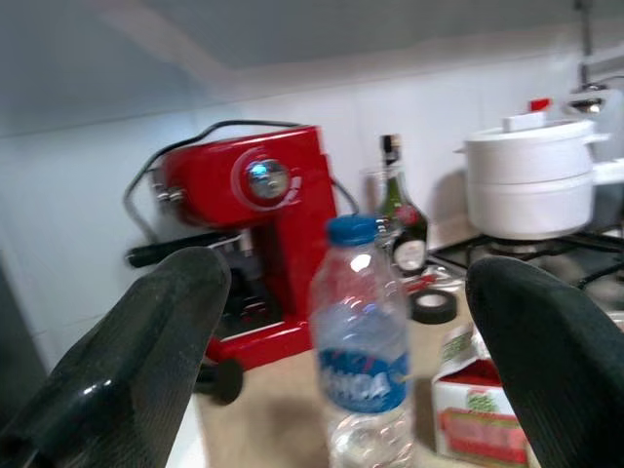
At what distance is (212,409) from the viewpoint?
1.389 ft

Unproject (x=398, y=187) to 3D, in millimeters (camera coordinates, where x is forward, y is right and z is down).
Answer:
(666, 141, -81)

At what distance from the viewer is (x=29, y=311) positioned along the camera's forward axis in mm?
577

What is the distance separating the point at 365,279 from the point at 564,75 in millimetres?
939

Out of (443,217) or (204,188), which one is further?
(443,217)

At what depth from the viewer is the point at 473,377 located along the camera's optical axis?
0.930ft

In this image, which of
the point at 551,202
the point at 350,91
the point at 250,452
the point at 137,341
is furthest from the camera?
the point at 350,91

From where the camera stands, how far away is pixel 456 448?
11.86 inches

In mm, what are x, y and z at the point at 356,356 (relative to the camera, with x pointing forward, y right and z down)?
(228, 24, 69)

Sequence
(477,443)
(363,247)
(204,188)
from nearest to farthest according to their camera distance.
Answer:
(363,247) → (477,443) → (204,188)

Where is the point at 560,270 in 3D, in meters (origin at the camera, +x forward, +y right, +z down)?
(0.568, 0.355, 0.050)

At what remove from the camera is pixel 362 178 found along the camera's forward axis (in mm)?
745

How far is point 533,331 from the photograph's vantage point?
0.240 feet

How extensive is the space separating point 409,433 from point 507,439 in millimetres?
74

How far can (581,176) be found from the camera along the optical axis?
59.7 centimetres

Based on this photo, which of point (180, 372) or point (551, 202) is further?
point (551, 202)

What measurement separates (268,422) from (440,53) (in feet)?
2.44

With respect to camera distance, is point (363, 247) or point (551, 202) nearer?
point (363, 247)

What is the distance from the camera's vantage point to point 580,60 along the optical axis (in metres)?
0.90

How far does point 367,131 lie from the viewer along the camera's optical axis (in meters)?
0.74

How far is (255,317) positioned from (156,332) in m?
0.49

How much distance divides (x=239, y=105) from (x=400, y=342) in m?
0.52

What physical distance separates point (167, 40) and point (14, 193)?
31.0cm
